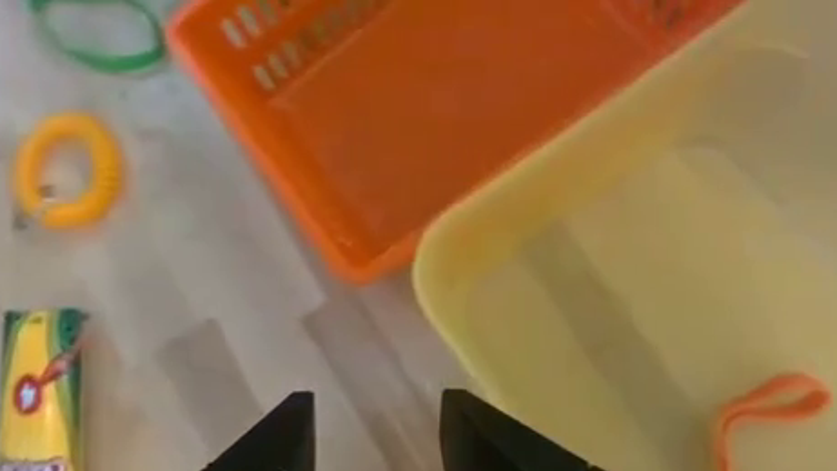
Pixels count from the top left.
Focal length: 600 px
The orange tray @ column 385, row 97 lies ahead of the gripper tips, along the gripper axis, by 149 millimeters.
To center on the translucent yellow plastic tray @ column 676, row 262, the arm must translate right.
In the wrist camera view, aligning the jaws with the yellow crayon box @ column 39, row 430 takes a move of 123 millimeters left and 61 millimeters down.
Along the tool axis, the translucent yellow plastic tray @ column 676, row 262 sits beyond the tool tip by 100 millimeters.
